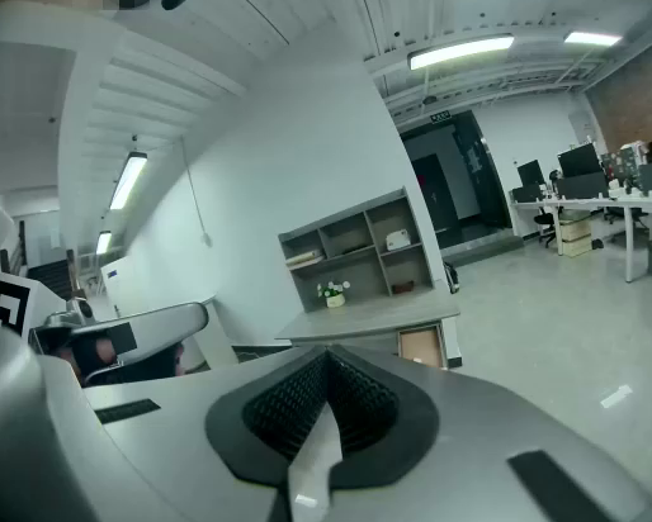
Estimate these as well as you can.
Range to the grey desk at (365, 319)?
0.92 metres
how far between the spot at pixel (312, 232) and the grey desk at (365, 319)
0.64 metres
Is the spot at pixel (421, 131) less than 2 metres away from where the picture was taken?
nope
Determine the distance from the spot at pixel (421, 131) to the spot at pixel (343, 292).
3.58 metres
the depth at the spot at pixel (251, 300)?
1.62 metres
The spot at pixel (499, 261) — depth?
2.30 metres
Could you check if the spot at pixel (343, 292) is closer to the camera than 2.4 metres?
yep
